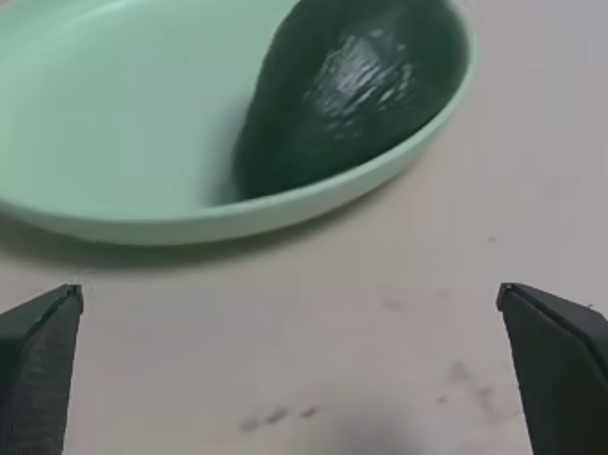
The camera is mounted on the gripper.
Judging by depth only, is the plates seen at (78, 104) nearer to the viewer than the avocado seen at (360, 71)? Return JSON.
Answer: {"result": false}
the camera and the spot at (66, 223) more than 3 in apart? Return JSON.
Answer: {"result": true}
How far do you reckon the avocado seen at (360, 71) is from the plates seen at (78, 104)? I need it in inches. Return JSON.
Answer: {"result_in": 4}
